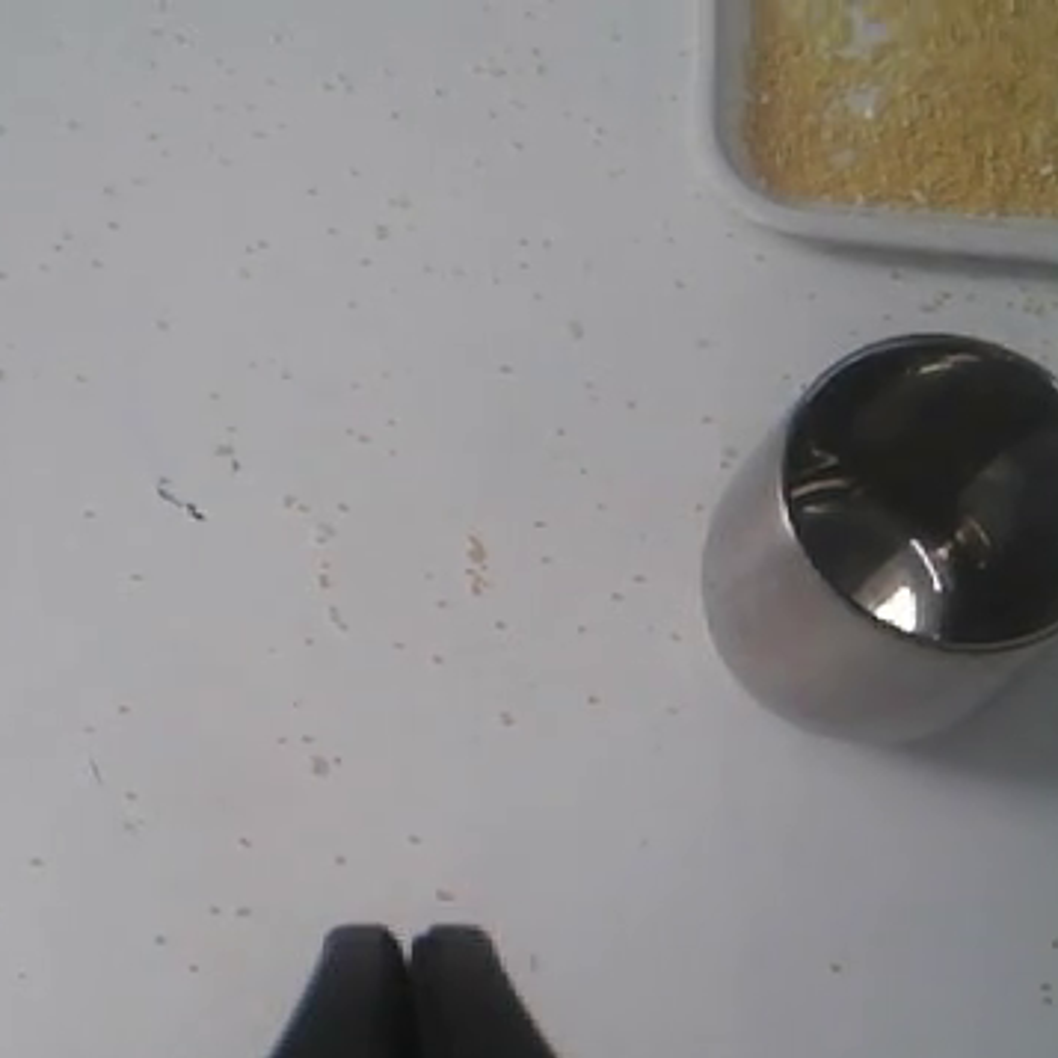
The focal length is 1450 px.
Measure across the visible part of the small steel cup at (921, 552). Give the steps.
Real size ≈ 6.3 cm
Endpoints: (788, 419), (1029, 660)
Size in the image = sqrt((1029 - 788)^2 + (660 - 419)^2) = 341 px
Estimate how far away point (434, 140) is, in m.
0.391
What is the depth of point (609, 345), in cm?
37.3
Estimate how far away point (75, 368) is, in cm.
36.7
